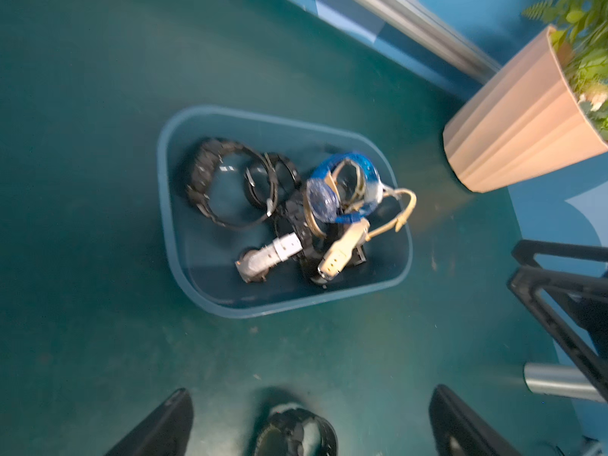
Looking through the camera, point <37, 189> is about 19.8cm away.
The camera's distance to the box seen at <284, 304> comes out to 20.3cm.
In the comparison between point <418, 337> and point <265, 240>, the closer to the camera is point <265, 240>.
